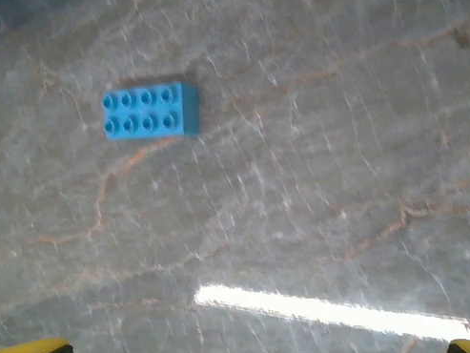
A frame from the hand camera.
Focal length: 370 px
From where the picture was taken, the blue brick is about 9 inches away.
